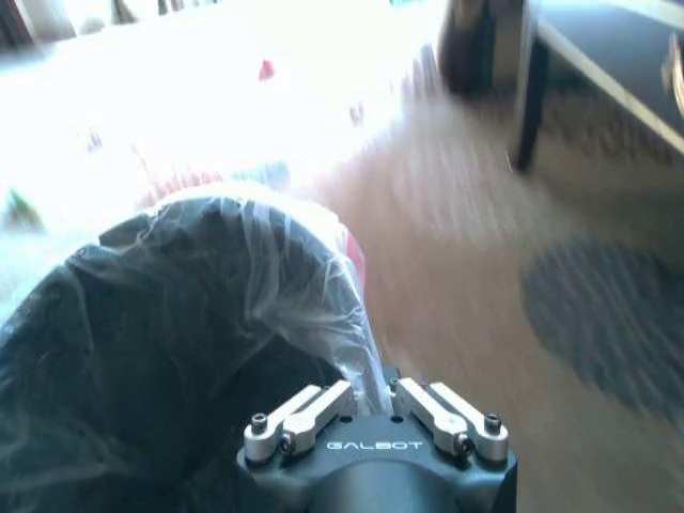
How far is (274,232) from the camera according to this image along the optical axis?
234 mm

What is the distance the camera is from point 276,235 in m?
0.234

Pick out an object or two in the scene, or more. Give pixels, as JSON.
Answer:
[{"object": "bin", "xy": [161, 321]}]

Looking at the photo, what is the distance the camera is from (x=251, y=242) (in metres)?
0.236
